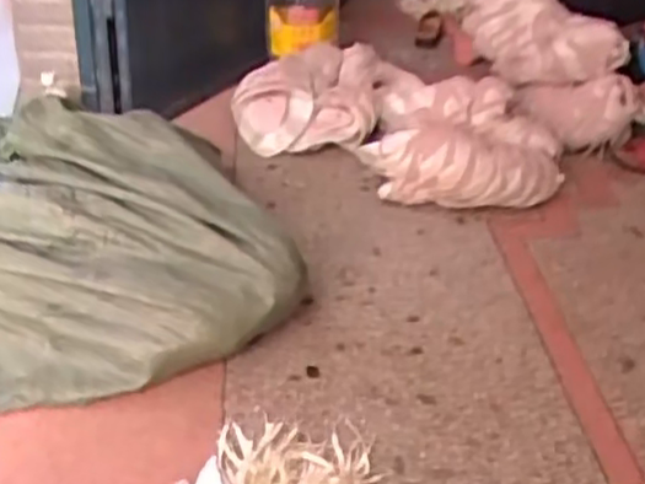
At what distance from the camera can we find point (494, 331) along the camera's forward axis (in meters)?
1.49

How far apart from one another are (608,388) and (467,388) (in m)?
0.24

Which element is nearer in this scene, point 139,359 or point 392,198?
point 139,359

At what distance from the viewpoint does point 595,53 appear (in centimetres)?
214.6

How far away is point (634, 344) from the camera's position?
1490mm

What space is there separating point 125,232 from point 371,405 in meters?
0.48

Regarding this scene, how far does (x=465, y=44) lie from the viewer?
2.34 m

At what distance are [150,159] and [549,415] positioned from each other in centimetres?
78.9

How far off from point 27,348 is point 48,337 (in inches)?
1.75

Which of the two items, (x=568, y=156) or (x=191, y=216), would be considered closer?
(x=191, y=216)

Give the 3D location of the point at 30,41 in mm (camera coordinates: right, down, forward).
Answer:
(-658, -452, 1848)

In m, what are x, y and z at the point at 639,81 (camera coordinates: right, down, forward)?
(0.815, -0.413, 2.182)

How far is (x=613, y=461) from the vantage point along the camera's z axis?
4.040 ft

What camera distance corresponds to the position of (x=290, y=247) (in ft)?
4.42

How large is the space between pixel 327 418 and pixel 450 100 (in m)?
1.02

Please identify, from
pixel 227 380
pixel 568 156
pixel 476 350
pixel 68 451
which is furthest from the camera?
pixel 568 156

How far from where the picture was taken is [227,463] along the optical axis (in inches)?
45.52

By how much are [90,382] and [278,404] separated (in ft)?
0.93

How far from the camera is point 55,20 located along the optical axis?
180.1 cm

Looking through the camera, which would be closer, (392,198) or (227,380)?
(227,380)

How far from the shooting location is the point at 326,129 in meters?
2.08

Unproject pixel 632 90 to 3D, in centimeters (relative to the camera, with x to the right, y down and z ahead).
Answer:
(78.8, -38.7, 215.9)

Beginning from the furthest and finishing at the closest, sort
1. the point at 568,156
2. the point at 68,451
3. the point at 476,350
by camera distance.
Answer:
the point at 568,156 → the point at 476,350 → the point at 68,451
